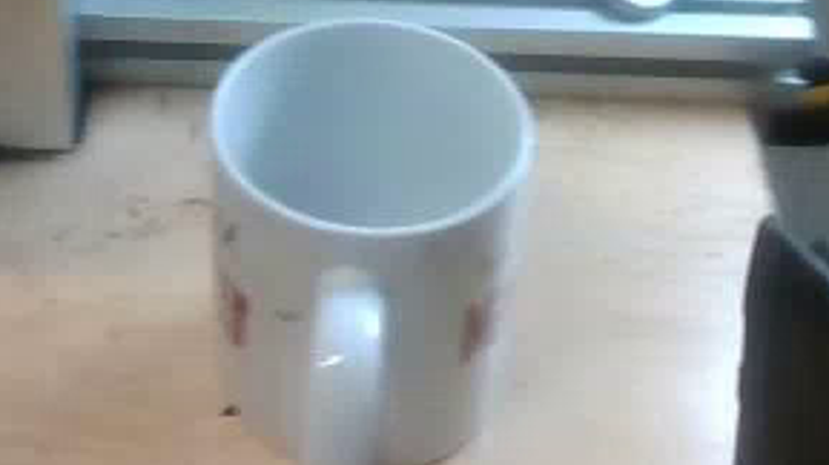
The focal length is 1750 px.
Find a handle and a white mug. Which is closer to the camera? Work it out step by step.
Handle: pixel (339, 417), depth ≈ 40.5 cm
White mug: pixel (374, 144), depth ≈ 49.1 cm
Depths: 40.5 < 49.1
Closer to the camera: handle
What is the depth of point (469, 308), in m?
0.44
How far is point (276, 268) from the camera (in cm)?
42.9
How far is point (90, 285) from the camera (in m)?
0.53
